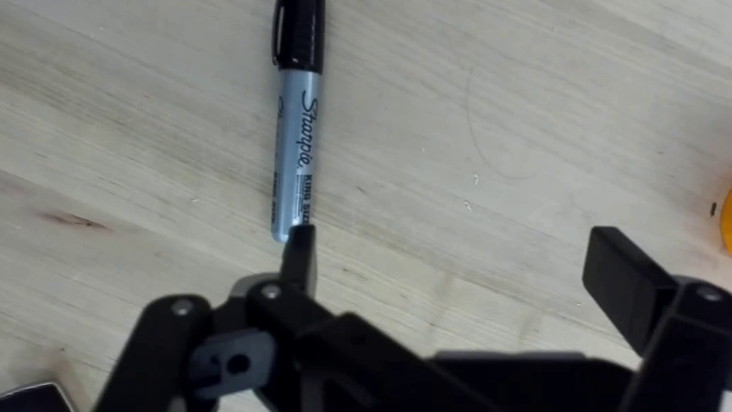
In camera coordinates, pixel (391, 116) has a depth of 279 mm.
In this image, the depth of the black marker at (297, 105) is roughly 263 mm.
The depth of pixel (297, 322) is 104 mm.
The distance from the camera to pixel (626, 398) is 78 mm.
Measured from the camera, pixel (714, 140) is 289 mm away.
